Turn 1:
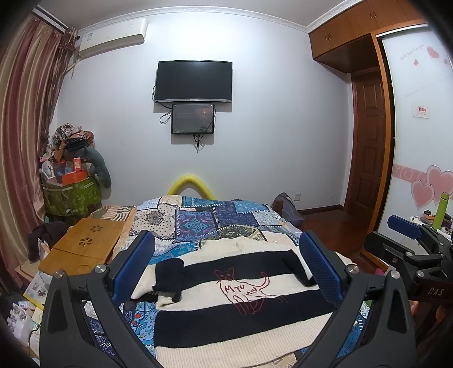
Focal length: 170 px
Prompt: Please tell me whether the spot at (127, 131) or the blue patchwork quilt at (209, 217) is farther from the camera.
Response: The spot at (127, 131)

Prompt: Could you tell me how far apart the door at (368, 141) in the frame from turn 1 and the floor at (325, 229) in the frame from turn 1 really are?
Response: 1.25 metres

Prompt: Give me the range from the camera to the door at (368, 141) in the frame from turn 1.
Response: 1.63 metres

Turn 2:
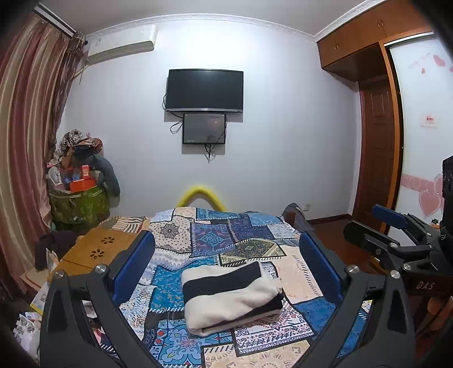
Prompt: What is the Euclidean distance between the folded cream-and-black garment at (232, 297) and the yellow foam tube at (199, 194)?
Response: 1.45 metres

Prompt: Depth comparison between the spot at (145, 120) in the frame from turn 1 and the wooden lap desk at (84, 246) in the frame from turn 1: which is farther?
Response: The spot at (145, 120) in the frame from turn 1

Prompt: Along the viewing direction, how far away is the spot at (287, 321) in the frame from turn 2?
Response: 0.28 metres

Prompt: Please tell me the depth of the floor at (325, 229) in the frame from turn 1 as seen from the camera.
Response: 1.74 metres

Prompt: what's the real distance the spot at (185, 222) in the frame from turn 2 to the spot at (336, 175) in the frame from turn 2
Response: 2.02 metres

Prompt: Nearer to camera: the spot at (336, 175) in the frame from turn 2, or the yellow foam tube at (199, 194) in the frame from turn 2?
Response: The yellow foam tube at (199, 194) in the frame from turn 2

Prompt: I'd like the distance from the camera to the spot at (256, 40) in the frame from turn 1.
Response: 1.46 metres

